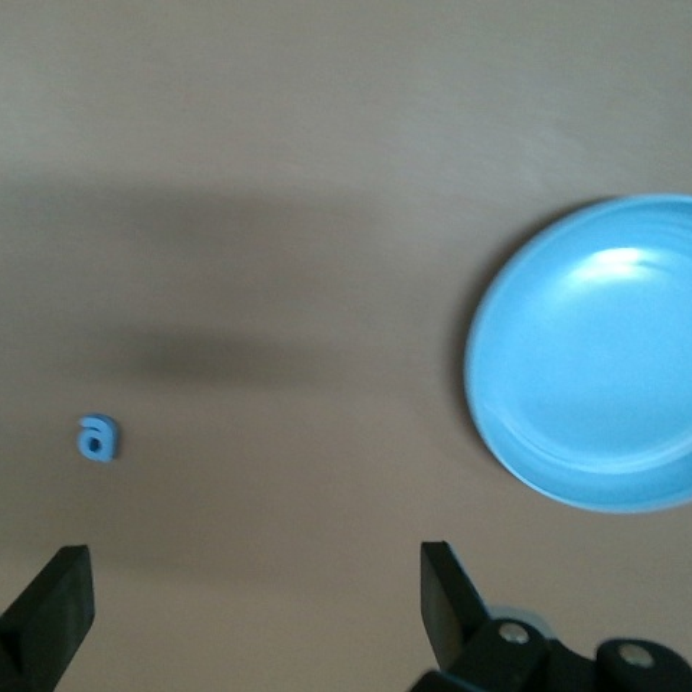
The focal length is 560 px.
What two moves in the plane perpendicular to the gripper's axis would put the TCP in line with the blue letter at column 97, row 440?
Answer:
It's 12.9 cm to the left and 3.4 cm down.
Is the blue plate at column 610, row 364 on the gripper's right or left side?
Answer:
right
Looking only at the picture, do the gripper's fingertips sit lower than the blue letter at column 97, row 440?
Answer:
Yes.
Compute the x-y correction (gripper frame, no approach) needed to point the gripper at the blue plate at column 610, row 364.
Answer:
To line the gripper up with the blue plate at column 610, row 364 in its own frame, it should move 21.2 cm to the right and 2.8 cm up.
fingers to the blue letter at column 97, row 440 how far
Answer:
Approximately 27.2 cm.
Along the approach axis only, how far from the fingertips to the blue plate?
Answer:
Something like 18.9 cm.
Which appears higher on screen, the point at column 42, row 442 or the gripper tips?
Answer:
In the picture, the point at column 42, row 442 appears higher than the gripper tips.
